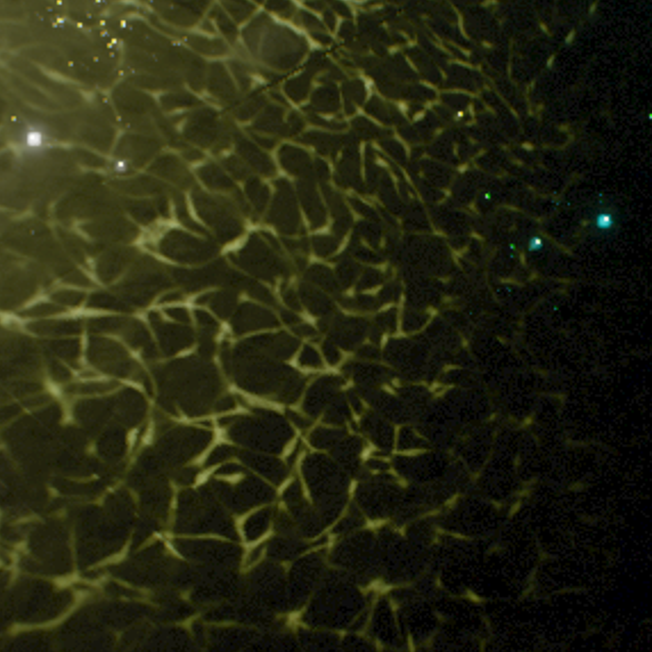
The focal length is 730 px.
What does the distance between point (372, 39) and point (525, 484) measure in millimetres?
6920

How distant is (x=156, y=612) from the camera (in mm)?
6637

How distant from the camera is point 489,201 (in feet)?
36.7

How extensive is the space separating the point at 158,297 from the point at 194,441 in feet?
5.63

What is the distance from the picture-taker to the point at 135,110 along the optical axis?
914 cm

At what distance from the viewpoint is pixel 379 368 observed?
29.7 feet

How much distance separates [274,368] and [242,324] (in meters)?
0.62

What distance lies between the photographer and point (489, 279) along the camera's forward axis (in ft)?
33.9

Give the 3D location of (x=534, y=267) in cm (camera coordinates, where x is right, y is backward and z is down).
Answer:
(309, -1082, -80)

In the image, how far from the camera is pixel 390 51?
11.6 metres

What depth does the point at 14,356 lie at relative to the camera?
7.36 m

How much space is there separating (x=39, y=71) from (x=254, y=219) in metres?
2.68

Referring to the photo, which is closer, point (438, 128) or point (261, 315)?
point (261, 315)

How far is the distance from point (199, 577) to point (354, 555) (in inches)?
65.9

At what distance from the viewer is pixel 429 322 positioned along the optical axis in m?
9.53

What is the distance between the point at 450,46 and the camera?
487 inches

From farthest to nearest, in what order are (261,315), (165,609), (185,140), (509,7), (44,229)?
(509,7)
(185,140)
(261,315)
(44,229)
(165,609)

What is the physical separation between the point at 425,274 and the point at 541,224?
269 centimetres

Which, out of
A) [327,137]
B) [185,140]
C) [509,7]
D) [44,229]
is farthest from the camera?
[509,7]

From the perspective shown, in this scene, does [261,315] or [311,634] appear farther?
[261,315]

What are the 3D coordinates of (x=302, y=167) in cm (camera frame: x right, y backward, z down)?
(-27, -987, -193)

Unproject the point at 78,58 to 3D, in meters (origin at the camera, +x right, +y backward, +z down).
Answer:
(-2.69, -8.96, -2.85)

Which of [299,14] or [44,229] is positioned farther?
[299,14]
